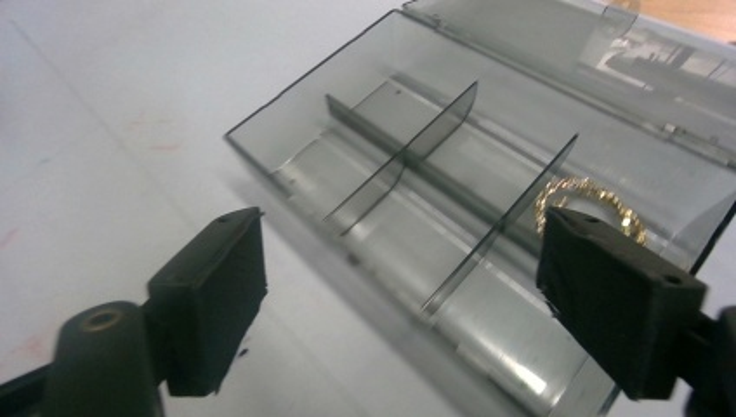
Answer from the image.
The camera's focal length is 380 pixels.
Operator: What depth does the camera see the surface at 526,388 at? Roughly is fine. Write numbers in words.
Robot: fifteen centimetres
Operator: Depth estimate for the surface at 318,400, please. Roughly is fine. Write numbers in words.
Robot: sixteen centimetres
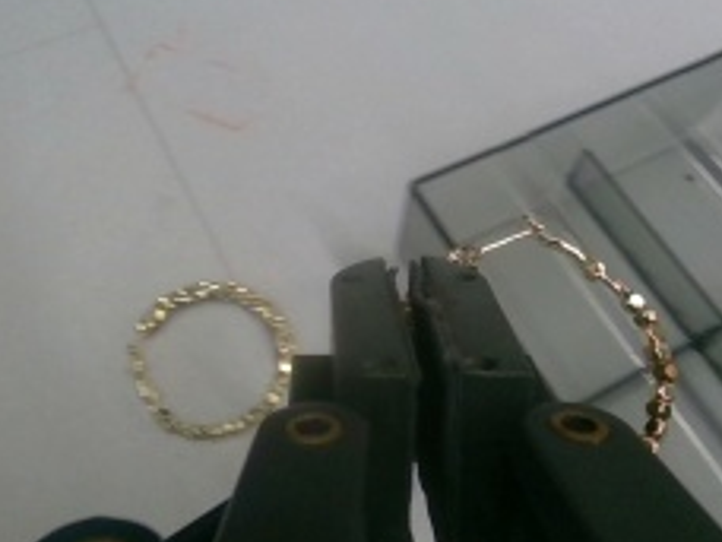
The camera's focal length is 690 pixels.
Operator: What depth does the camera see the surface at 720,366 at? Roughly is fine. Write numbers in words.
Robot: nineteen centimetres
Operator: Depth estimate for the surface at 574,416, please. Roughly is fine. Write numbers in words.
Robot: seven centimetres
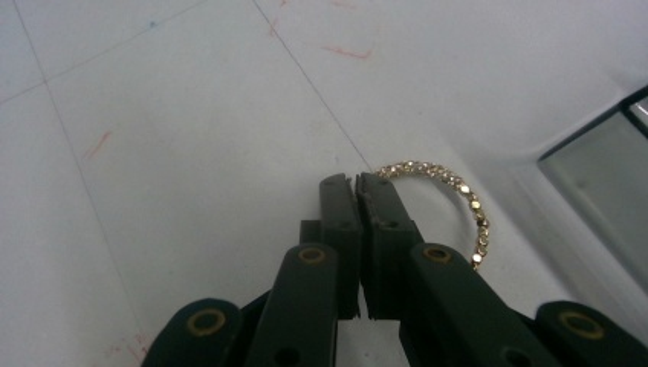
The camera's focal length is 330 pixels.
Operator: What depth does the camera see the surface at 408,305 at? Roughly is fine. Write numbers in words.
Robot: seven centimetres
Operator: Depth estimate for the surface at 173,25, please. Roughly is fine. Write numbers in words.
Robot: fourteen centimetres
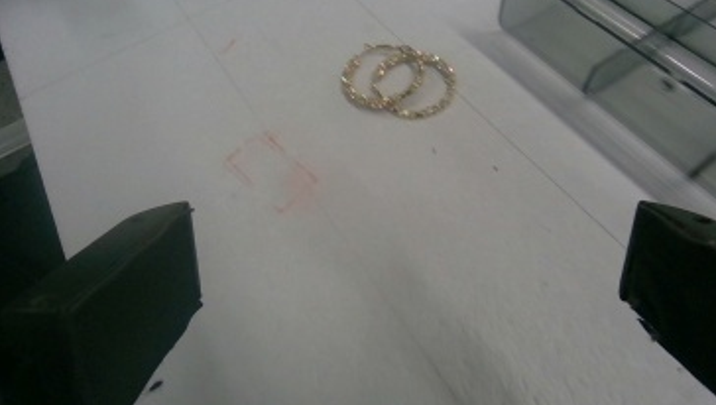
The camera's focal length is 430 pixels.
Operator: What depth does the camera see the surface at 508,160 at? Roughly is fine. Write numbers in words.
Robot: twenty centimetres
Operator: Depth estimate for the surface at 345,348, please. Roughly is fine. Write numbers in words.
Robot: seventeen centimetres
